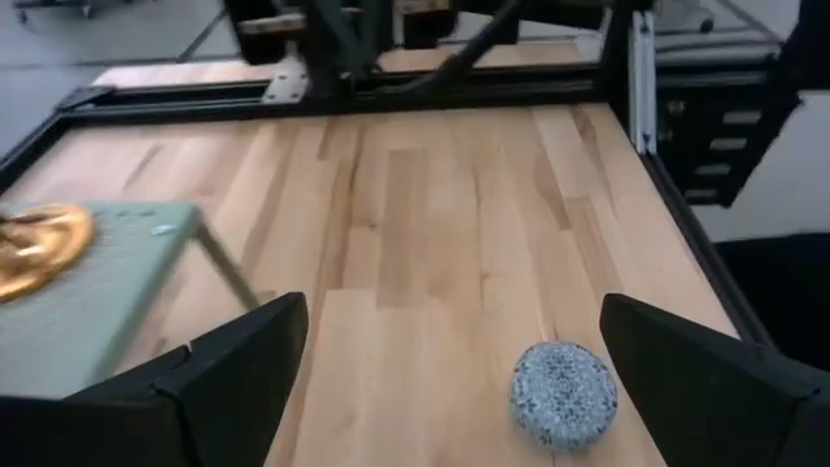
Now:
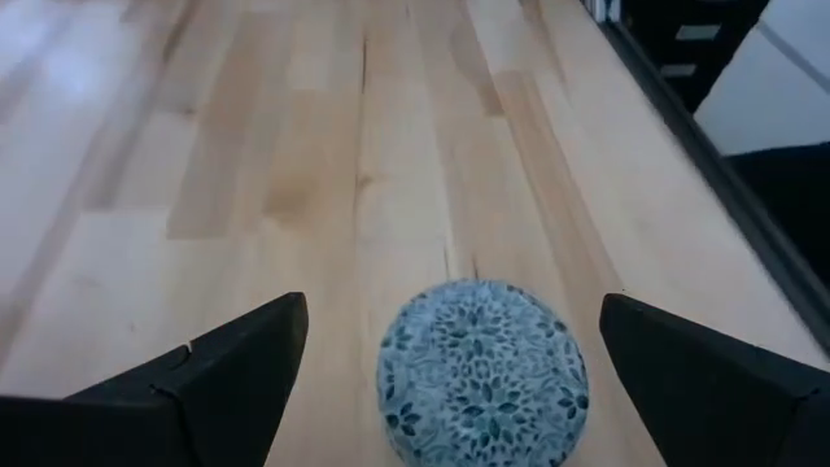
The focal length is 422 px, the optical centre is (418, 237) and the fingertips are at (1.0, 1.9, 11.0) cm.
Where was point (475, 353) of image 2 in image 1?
[560, 377]
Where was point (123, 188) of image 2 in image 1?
[346, 275]
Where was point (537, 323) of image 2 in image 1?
[592, 365]
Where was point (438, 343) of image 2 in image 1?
[542, 371]
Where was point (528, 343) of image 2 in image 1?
[587, 374]
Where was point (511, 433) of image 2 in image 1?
[579, 414]
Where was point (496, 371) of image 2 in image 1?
[571, 386]
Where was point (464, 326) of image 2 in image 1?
[555, 364]
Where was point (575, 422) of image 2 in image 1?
[610, 412]
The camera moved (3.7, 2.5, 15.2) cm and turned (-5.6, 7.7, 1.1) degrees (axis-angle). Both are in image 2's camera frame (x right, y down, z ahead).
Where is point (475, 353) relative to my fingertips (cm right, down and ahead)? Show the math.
In image 1: (560, 377)
Lens distortion: small, but the shift is too small to rely on once the turn is undone
Depth ≈ 12.5 cm
Right of the camera = (x − centre x) × depth / focal length = (475 − 418) × 12.5 / 422 = 1.7 cm
Down from the camera = (y − centre y) × depth / focal length = (353 − 237) × 12.5 / 422 = 3.4 cm
From the fingertips = (right, down, depth) − fingertips = (1.7, 3.4, 12.5) − (1.0, 1.9, 11.0) = (0.7, 1.5, 1.5) cm
Between the fingers? no
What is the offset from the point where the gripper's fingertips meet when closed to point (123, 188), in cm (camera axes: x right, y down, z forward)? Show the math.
In image 1: (346, 275)
Lens distortion: small
With the camera's turn undone = (346, 275) rotated by (5.6, -7.7, -1.1) degrees = (287, 236)
Shift in x = 287 − 123 = 164 px
Pixels from centre = 287 − 418 = -131 px
Depth = (focal length × move right − pixels from centre × move ahead) / shift = (422 × 3.7 − (-131) × 15.2) / 164 = (1561.4 − (-1991.2)) / 164 = 3552.6 / 164 = 21.7 cm
Right of the camera ≈ -15.4 cm
Down from the camera ≈ -2.5 cm
From the fingertips = (right, down, depth) − fingertips = (-15.4, -2.5, 21.7) − (1.0, 1.9, 11.0) = (-16.4, -4.4, 10.7) cm
Between the fingers? no
